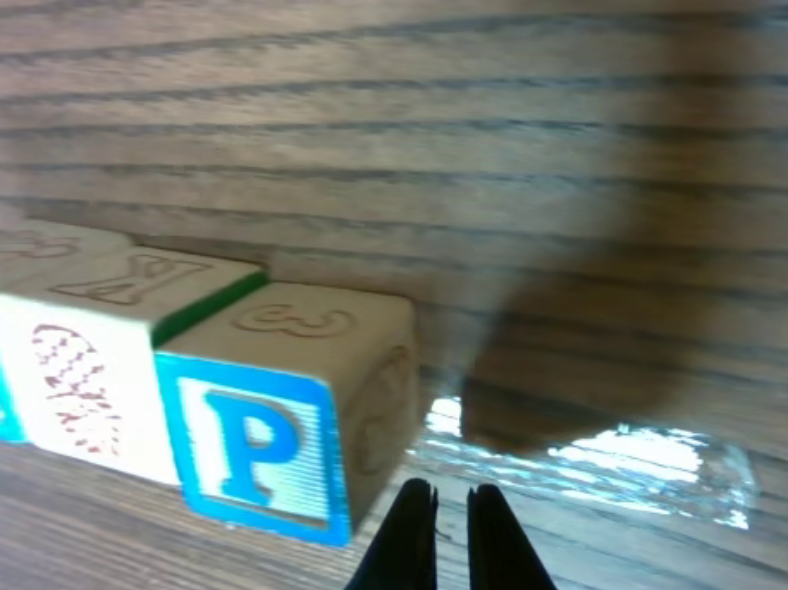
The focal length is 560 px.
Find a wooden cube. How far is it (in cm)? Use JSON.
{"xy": [289, 375], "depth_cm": 7.5}
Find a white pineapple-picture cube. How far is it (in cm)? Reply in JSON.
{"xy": [83, 320], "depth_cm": 8.2}
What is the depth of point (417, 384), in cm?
10.4
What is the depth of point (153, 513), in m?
0.146
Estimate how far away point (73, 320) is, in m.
0.083
